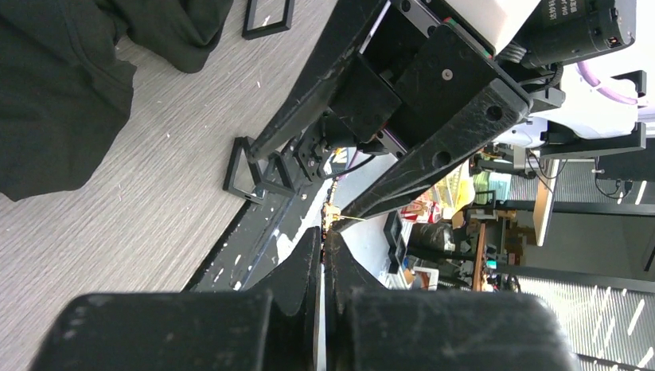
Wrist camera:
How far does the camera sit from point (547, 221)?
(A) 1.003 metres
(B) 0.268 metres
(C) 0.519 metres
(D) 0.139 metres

(A) 1.003 metres

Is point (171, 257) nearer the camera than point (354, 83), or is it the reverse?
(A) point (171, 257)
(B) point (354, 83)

(B) point (354, 83)

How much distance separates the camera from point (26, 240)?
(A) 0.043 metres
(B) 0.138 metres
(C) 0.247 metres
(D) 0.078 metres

(C) 0.247 metres

